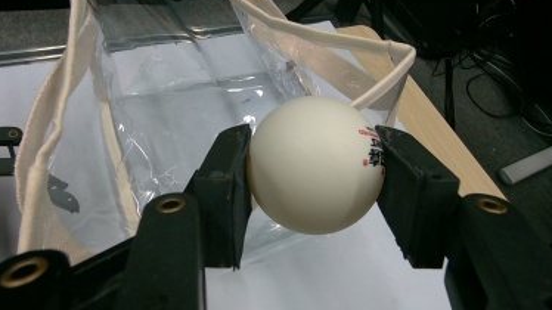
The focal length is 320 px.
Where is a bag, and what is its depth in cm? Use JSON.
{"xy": [188, 58], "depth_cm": 40.3}
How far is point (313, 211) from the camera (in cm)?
8.4
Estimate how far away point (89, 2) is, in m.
0.187
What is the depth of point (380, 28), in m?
1.395
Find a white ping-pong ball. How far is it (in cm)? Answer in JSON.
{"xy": [315, 169], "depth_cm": 8.3}
